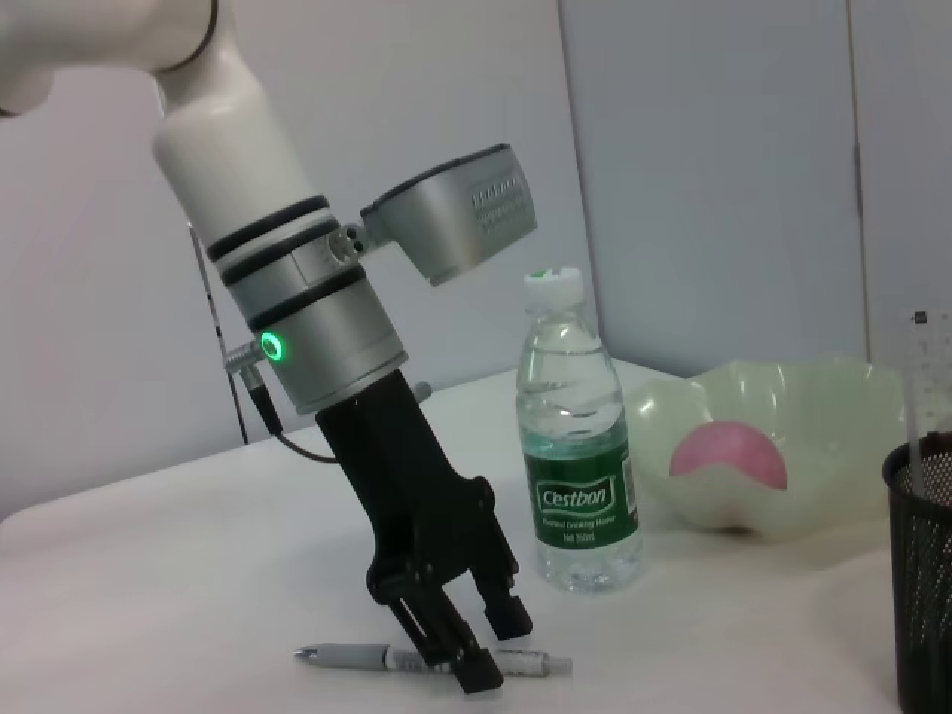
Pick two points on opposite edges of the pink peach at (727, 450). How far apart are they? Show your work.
Actual size: about 6.0 cm
Edges: (678, 444), (782, 458)
Size in pixels = sqrt((782 - 678)^2 + (458 - 444)^2) = 105 px
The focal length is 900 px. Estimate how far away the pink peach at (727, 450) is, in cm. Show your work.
Distance from the camera = focal length * actual size / size in pixels = 900 * 6.0 / 105 = 51.4 cm
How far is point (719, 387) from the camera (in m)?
0.672
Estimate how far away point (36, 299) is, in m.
0.794
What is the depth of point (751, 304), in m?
0.766
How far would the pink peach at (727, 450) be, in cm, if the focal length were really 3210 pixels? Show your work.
Distance from the camera = focal length * actual size / size in pixels = 3210 * 6.0 / 105 = 183.4 cm
